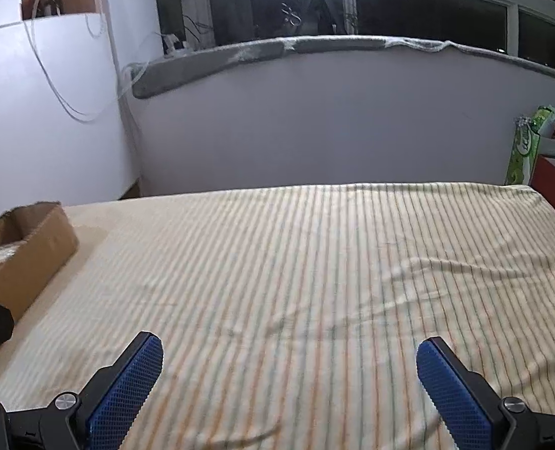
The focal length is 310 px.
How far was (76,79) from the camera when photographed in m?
0.546

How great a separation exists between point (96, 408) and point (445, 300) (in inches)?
8.87

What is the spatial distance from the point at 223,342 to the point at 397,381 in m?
0.117

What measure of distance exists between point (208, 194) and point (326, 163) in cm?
47.7

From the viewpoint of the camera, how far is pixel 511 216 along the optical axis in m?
0.271

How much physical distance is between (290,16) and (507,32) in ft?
3.622

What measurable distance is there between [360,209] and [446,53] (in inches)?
22.64

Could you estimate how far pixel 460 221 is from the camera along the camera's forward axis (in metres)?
0.278

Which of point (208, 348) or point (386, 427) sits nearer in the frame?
point (386, 427)

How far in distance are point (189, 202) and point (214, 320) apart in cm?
19.2

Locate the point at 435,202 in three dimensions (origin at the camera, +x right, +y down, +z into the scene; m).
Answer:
(0.175, -0.027, 0.311)

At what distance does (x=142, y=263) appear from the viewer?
285mm

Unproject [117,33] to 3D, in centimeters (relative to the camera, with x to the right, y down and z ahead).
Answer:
(-44.2, -54.0, 65.1)

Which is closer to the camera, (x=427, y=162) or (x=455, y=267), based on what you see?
(x=455, y=267)

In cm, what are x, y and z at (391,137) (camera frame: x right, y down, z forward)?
(28.6, -22.6, 72.4)

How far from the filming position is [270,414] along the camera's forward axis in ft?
0.494

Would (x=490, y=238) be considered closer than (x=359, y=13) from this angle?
Yes

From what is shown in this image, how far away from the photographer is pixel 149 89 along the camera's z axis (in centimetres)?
71.3

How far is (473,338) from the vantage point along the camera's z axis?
0.169 m

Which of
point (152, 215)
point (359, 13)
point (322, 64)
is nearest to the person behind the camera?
point (152, 215)

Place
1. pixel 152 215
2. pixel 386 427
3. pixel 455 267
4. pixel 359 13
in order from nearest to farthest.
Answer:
1. pixel 386 427
2. pixel 455 267
3. pixel 152 215
4. pixel 359 13

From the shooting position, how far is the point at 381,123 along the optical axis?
71.0cm

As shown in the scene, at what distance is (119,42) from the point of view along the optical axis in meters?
0.666
